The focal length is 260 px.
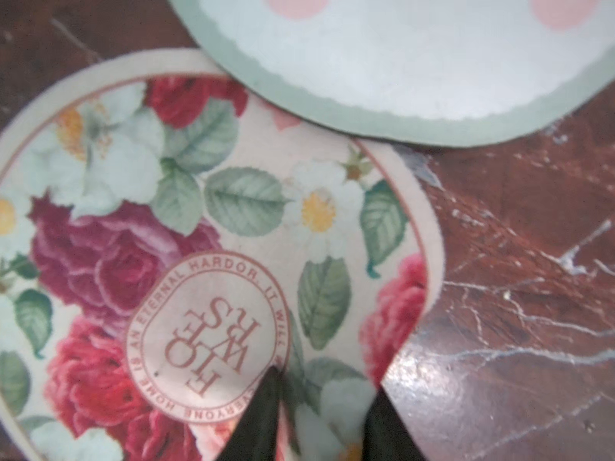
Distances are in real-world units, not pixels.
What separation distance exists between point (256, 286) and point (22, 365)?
91 mm

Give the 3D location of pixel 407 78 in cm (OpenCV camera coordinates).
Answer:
(3.1, -4.4, 7.8)

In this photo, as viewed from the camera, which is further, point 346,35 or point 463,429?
point 463,429

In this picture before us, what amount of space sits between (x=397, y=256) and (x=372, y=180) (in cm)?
2.5

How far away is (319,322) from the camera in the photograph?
0.288 ft

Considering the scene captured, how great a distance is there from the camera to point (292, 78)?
0.080 meters

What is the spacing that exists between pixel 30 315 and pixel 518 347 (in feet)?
0.584

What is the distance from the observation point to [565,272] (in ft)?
0.289

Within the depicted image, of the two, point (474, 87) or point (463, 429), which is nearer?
point (474, 87)

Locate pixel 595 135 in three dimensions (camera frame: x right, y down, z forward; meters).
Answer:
(0.094, -0.029, 0.080)

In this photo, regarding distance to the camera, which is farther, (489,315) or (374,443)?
(489,315)

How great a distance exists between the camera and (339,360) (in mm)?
87

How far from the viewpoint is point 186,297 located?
92 mm

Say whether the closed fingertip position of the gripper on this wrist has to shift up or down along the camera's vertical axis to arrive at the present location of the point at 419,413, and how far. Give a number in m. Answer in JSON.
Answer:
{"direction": "down", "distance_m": 0.018}

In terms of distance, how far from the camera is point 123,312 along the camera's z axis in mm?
94

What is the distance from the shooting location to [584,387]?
0.095m

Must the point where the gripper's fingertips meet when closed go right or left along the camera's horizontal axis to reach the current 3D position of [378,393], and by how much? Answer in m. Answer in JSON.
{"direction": "right", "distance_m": 0.018}

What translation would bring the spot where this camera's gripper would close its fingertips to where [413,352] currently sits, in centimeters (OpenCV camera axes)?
(3.6, -0.7, 0.1)

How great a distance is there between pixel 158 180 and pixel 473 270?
0.112m

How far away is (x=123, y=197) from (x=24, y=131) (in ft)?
0.122

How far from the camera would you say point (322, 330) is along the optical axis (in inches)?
3.45

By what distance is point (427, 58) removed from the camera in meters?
0.076

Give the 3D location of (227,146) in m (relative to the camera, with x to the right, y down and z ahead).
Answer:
(-0.025, -0.025, 0.083)

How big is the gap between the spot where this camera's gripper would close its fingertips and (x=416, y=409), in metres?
0.043

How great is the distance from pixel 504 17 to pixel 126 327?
0.154m
